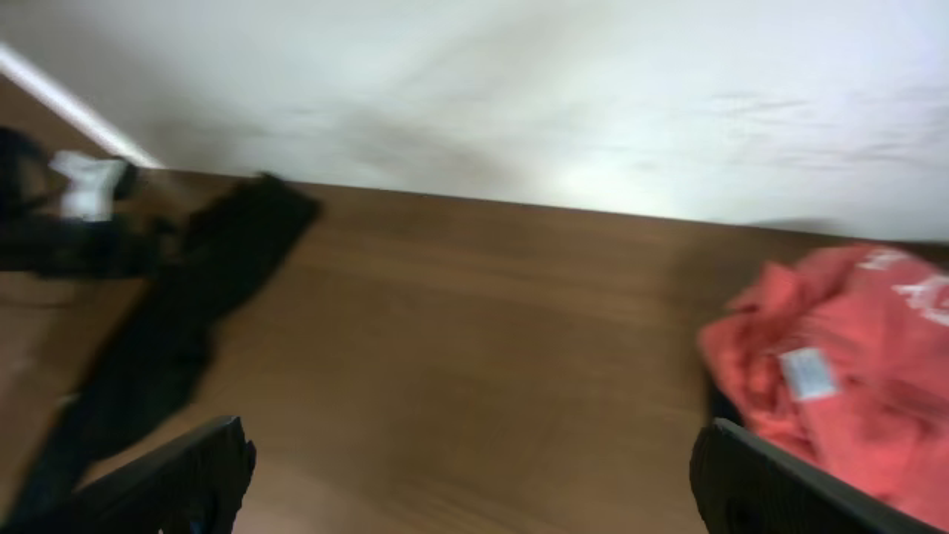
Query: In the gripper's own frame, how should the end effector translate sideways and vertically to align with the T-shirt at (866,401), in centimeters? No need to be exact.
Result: 28cm to the right, 16cm down
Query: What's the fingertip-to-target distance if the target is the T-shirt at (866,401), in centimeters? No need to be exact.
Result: approx. 38cm
